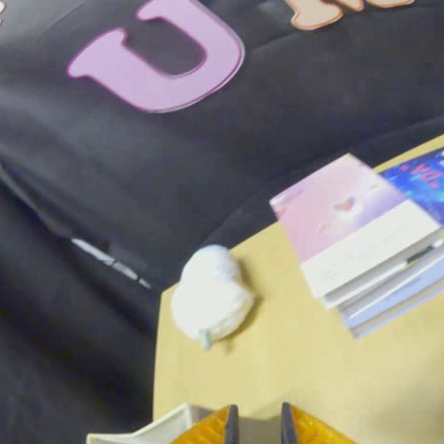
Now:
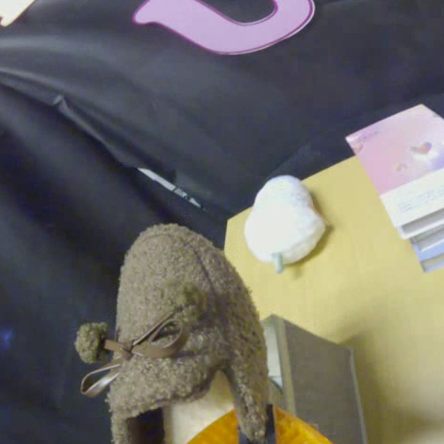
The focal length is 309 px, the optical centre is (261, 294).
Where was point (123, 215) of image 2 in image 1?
[56, 289]
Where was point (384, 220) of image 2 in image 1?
[307, 290]
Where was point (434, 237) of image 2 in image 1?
[361, 301]
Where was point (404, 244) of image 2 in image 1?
[331, 312]
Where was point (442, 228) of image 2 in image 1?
[368, 292]
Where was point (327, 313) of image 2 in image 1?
[258, 389]
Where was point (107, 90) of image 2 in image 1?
[43, 154]
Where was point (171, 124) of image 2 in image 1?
[102, 191]
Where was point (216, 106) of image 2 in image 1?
[145, 171]
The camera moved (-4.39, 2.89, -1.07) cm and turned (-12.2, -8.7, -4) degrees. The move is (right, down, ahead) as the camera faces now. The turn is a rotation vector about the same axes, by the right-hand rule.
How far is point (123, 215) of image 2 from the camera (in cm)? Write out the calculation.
In image 1: (56, 289)
Lens distortion: too large to triangulate
Estimated depth ≈ 64.3 cm
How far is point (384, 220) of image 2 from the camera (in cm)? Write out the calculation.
In image 1: (307, 290)
Lens distortion: too large to triangulate
Estimated depth ≈ 45.3 cm
